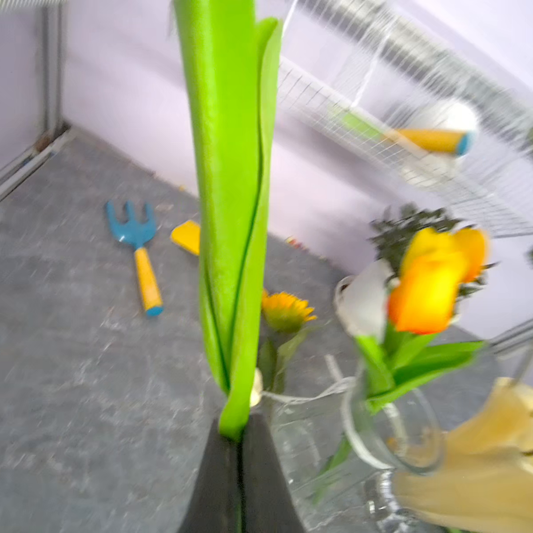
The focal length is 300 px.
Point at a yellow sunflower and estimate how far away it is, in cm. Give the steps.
Pixel: (288, 312)
Edges: (287, 333), (290, 294)
Size in pixels = √((290 - 287)² + (333 - 294)²) = 39 px
True size ≈ 6.0 cm
Depth = focal length · true size / size in pixels = 300 · 6.0 / 39 = 46.2 cm
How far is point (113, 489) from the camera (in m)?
0.301
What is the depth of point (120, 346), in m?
0.385
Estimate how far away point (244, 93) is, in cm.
6.3
